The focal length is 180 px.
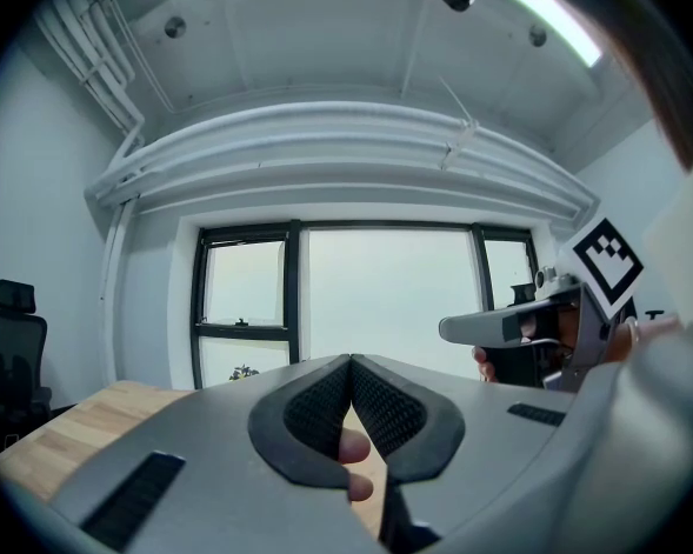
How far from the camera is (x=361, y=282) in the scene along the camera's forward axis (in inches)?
55.11

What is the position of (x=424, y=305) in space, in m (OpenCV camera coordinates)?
(0.638, 0.235, 1.386)

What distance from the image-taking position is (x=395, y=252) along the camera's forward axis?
144.8cm

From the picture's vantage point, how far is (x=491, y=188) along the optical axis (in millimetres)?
1243

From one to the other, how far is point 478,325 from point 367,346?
1308 millimetres

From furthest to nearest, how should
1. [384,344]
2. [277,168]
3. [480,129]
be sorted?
[384,344], [277,168], [480,129]

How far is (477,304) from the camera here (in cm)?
141.2

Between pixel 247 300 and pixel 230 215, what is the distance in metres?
0.695

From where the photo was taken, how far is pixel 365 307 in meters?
1.371

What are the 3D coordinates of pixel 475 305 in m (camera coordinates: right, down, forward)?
(1.181, 0.266, 1.409)

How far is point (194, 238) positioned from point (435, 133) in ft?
6.470

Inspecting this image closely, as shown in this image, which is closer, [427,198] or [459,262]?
[427,198]

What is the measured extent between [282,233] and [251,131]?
0.792 m

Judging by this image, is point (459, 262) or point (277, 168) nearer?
point (277, 168)

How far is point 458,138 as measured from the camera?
78.0 centimetres

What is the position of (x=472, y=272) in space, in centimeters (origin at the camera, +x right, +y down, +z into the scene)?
(117.6, -3.7, 146.0)

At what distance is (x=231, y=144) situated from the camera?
2.649 feet

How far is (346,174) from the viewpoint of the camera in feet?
3.837

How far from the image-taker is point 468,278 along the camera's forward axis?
4.749 feet

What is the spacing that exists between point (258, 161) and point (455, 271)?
5.767ft

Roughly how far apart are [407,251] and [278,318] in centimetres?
119.6

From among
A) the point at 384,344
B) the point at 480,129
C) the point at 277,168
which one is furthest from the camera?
the point at 384,344

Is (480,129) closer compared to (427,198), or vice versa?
(480,129)
